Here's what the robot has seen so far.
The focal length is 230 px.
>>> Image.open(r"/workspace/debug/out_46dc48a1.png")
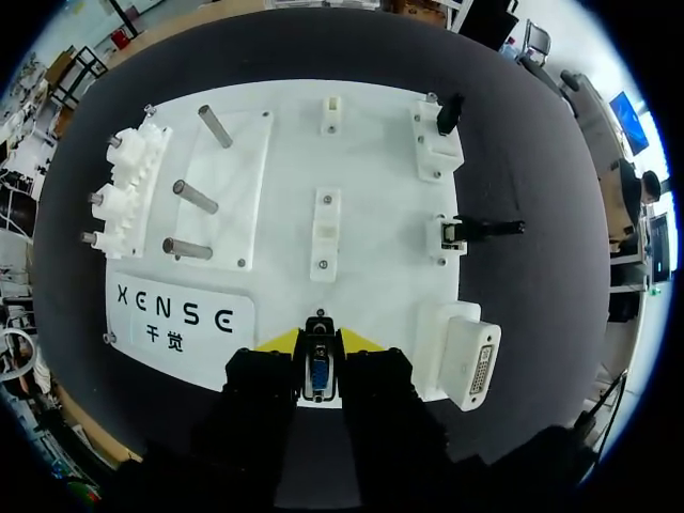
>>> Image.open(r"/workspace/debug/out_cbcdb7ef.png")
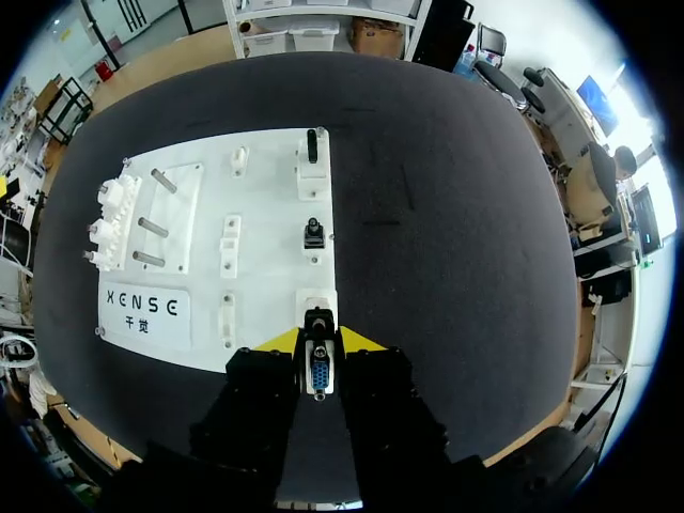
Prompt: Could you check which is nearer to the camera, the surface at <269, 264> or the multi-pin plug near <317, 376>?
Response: The multi-pin plug near <317, 376>.

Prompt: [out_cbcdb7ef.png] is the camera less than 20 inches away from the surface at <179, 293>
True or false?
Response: True.

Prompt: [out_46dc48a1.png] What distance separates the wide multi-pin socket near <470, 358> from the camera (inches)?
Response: 3.2 inches.

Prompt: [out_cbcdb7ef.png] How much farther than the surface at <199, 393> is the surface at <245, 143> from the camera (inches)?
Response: 2.3 inches.

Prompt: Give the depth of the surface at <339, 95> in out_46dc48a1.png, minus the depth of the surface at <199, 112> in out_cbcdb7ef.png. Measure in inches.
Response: -3.5 inches.

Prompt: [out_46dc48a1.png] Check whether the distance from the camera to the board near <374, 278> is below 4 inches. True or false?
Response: False.

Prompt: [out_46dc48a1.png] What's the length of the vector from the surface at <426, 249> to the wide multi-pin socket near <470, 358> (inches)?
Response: 3.1 inches.

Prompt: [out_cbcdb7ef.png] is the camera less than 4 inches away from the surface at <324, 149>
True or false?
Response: False.

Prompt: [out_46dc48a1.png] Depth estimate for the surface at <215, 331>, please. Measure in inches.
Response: 5.1 inches.

